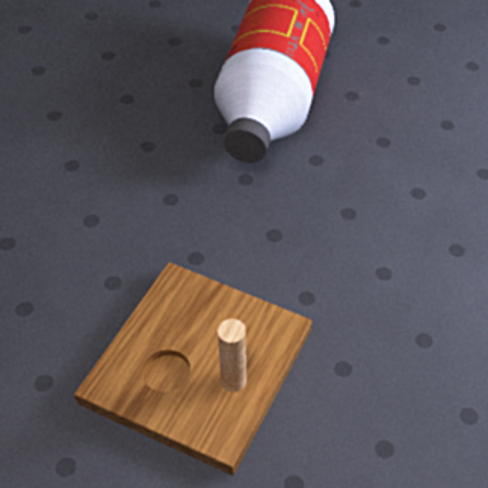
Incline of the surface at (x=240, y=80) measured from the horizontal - 43°
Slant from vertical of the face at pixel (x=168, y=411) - 90°
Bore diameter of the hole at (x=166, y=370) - 1.1 in
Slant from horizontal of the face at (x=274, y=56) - 11°
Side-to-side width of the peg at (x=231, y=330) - 0.6 in
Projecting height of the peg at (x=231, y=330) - 2.1 in
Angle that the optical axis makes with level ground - 51°
